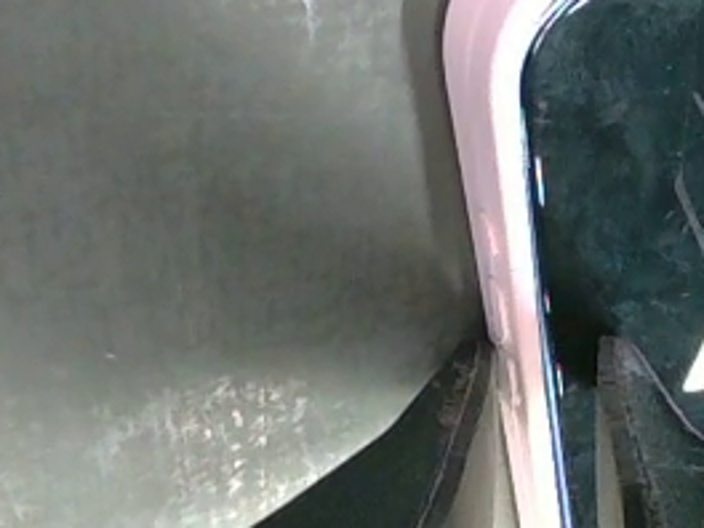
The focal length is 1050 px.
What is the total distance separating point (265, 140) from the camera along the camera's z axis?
0.353 ft

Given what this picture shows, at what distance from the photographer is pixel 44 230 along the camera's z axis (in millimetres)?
101

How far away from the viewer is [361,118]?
11.2cm

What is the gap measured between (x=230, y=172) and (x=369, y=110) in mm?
16

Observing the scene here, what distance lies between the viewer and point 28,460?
0.118 metres

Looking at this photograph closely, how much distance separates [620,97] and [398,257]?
3.4 centimetres

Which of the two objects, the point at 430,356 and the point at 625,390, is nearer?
the point at 625,390

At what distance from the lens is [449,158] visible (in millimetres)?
122

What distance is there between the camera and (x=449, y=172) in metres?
0.123

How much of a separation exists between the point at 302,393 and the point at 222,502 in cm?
1.8

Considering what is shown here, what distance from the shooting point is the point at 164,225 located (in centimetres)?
10.8

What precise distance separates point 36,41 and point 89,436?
0.156 ft

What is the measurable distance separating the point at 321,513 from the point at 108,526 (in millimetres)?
51

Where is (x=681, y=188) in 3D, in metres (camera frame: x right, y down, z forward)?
(0.040, -0.009, 0.122)

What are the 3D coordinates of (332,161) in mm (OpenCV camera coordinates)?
(-2, -11, 113)

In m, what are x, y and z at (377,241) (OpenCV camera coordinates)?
(0.003, -0.003, 0.124)

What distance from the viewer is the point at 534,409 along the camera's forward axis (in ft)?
0.467

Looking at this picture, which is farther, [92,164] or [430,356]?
[430,356]

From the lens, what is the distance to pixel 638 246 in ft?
0.412

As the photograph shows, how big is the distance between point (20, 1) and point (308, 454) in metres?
0.074
